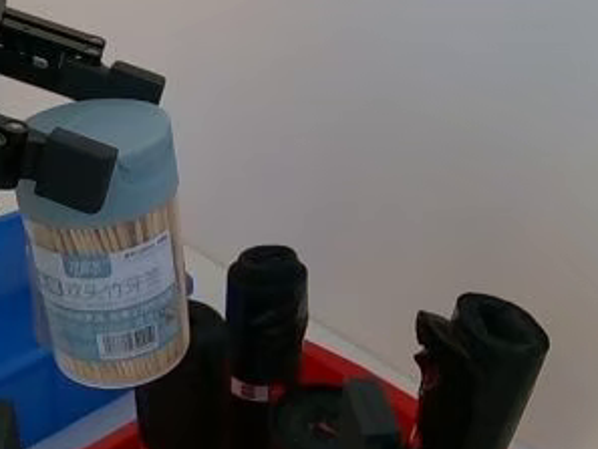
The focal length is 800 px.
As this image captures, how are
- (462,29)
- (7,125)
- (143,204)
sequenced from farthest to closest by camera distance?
(462,29) > (143,204) > (7,125)

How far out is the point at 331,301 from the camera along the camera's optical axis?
64.0 cm

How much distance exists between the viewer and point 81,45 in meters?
0.25

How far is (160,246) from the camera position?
0.772ft

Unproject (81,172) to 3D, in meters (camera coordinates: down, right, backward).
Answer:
(-0.014, -0.056, -0.201)

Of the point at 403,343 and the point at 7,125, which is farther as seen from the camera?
the point at 403,343

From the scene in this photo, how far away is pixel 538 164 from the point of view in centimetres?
48.3

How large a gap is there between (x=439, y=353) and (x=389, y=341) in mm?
232

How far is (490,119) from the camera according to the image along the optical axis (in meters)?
0.49

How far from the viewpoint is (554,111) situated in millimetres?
466

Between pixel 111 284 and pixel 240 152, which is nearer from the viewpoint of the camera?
pixel 111 284

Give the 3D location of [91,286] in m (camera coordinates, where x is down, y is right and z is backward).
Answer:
(0.019, -0.061, -0.229)

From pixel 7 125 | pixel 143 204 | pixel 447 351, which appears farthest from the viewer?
pixel 447 351

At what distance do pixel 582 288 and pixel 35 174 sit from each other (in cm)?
37.4

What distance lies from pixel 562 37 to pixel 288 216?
0.857 ft

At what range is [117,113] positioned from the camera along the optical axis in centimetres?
23.4

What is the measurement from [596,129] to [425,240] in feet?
0.46

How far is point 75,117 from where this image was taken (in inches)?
8.97

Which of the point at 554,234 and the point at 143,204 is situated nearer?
the point at 143,204

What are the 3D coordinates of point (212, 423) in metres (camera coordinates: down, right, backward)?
(0.090, -0.040, -0.365)

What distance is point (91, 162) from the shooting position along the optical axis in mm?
199

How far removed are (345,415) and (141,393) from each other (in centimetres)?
21.1

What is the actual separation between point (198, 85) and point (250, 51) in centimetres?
7.5
